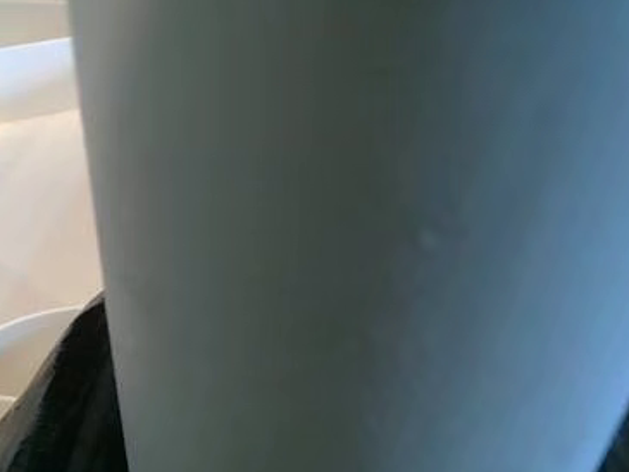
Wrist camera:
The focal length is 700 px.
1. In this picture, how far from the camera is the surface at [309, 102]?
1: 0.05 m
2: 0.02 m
1
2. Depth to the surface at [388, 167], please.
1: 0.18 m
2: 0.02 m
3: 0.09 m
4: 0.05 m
4
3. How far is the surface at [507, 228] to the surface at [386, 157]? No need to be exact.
0.01 m
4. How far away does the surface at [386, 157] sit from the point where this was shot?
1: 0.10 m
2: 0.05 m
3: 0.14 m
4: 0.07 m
2
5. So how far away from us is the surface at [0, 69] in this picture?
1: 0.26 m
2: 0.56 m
1
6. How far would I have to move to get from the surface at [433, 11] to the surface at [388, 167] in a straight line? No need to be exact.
0.01 m
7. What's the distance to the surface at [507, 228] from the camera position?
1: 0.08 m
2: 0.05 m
2
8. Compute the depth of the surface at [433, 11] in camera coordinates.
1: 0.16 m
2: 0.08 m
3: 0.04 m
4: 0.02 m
3
